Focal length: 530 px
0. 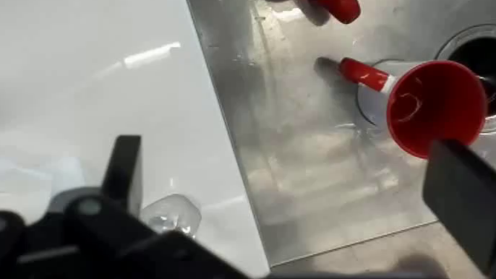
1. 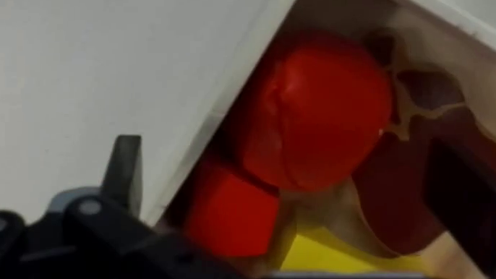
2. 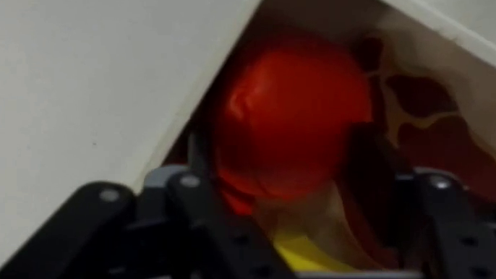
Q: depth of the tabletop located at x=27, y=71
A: 8.8 in
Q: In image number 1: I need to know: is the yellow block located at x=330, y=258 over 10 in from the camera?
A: no
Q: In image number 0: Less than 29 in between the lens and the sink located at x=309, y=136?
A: no
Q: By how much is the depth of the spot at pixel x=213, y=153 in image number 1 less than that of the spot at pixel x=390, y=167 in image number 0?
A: 38.8 in
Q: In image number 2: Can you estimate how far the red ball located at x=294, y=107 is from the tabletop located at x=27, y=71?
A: 5.0 in
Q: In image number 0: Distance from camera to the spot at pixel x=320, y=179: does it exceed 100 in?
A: no
